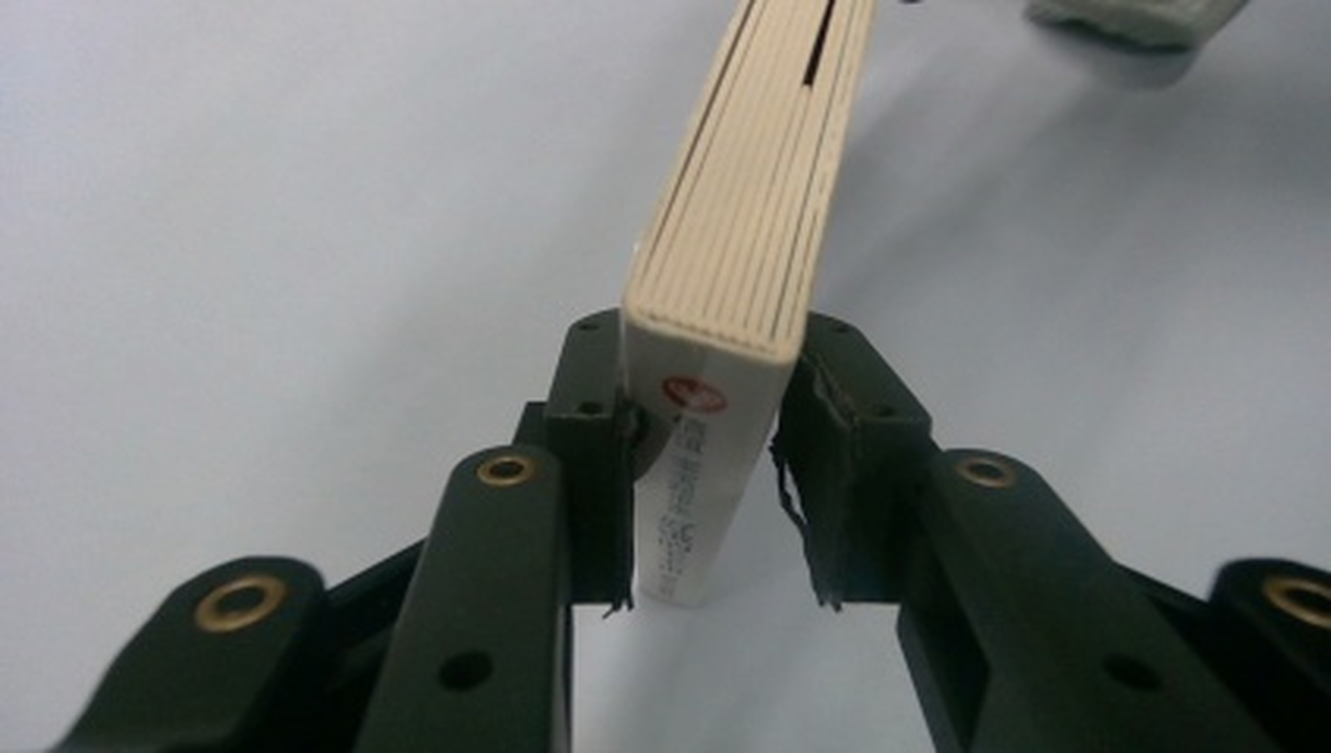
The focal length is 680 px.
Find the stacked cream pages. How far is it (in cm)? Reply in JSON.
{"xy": [770, 189], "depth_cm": 8.7}
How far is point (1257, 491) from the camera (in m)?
0.187
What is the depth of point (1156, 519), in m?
0.183
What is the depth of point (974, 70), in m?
0.267
